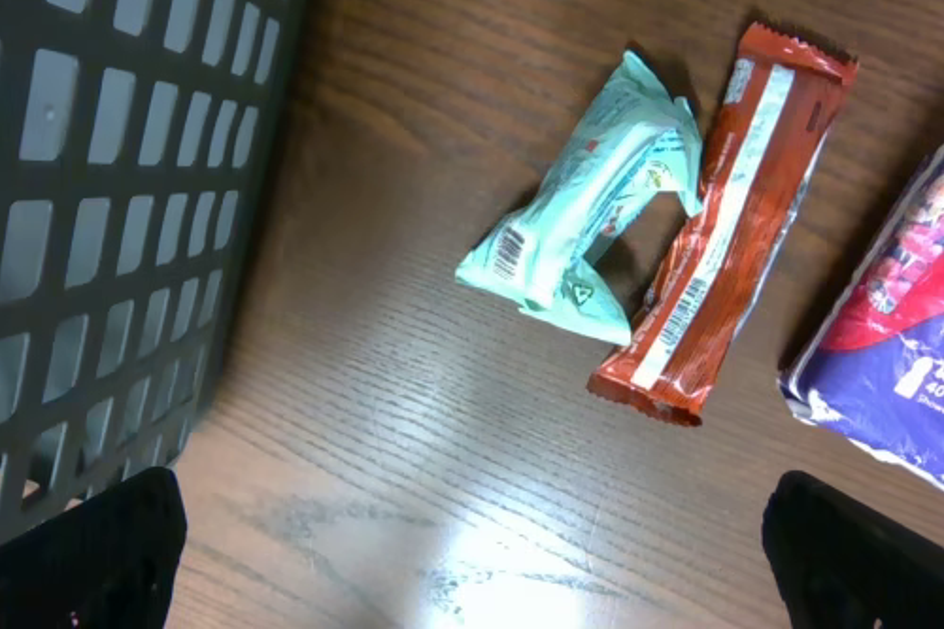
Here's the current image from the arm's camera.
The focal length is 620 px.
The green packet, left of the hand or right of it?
Right for the green packet.

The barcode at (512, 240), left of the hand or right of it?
Right for the barcode at (512, 240).

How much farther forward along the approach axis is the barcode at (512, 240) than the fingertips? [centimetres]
I'd say 17.2 centimetres.

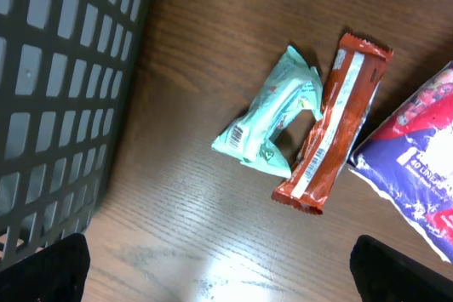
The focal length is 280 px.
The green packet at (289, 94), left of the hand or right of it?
Right for the green packet.

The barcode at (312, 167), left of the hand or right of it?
Right for the barcode at (312, 167).

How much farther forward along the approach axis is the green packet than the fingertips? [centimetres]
I'd say 16.7 centimetres.

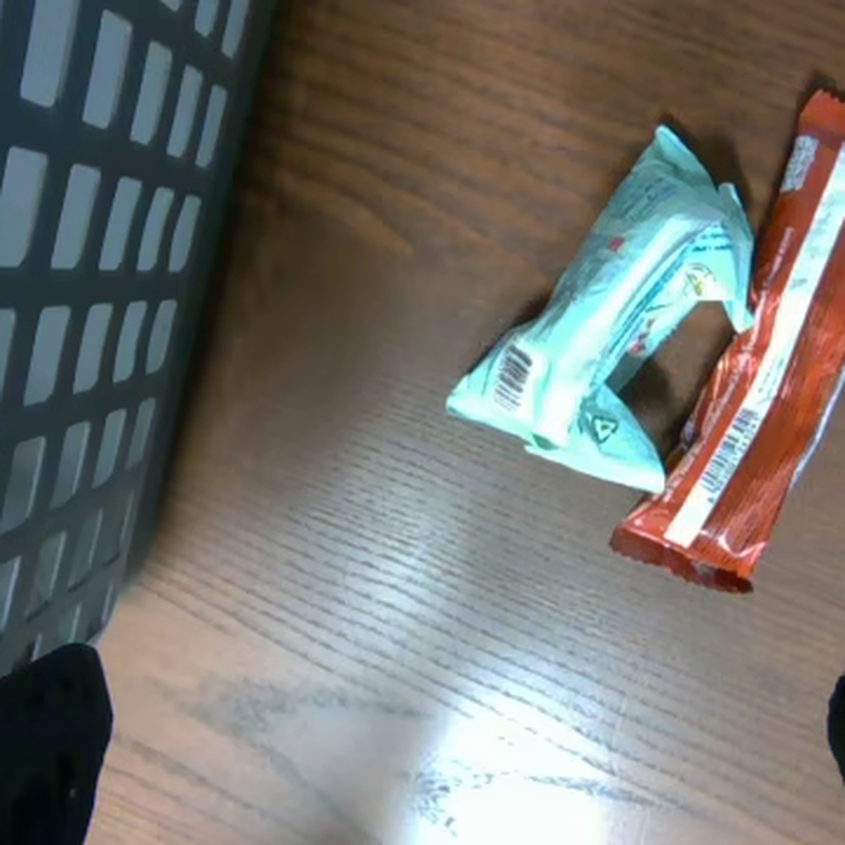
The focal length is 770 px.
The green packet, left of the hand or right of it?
Right for the green packet.

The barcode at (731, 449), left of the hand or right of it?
Right for the barcode at (731, 449).

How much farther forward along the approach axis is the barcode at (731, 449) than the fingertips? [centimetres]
I'd say 16.0 centimetres.

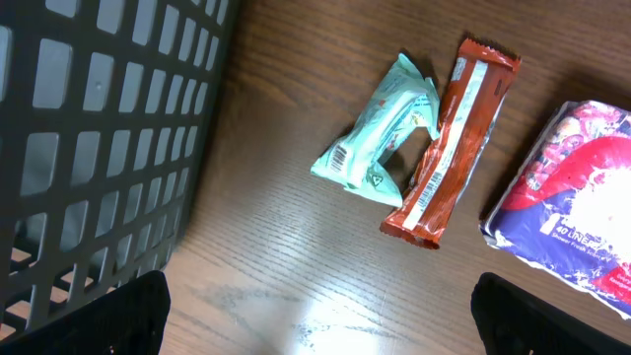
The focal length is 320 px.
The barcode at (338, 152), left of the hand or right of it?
Right for the barcode at (338, 152).

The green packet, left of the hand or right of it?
Right for the green packet.

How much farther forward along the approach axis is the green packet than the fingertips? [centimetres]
I'd say 16.7 centimetres.

